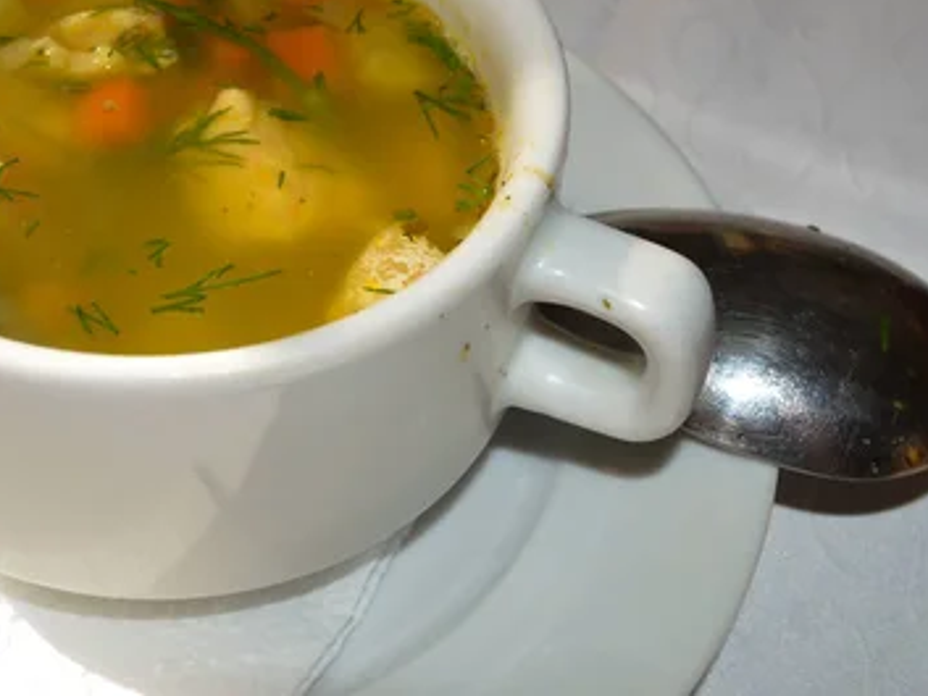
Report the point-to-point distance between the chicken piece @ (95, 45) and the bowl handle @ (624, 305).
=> 10.1 cm
